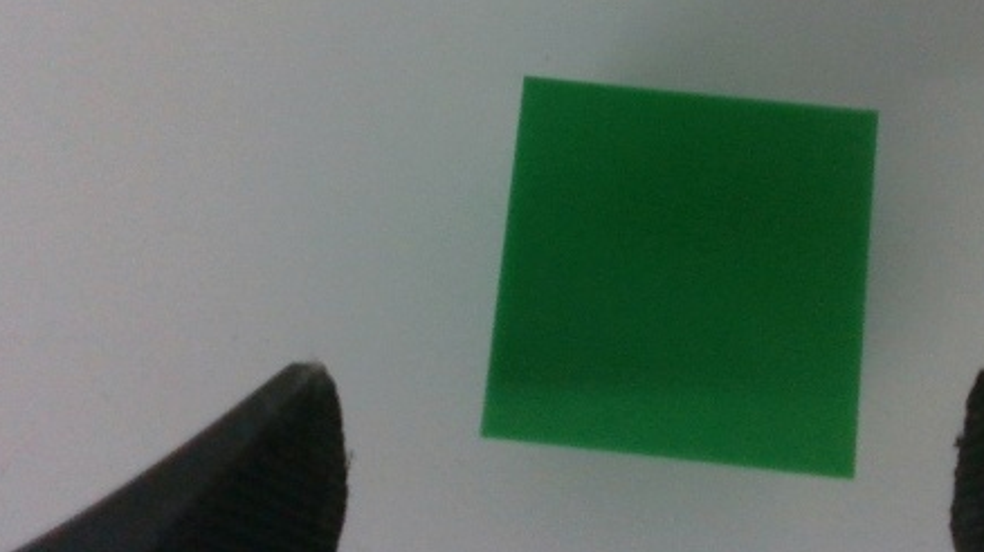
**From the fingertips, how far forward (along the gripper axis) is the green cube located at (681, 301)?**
0.020 metres

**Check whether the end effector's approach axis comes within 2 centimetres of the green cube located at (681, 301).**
yes

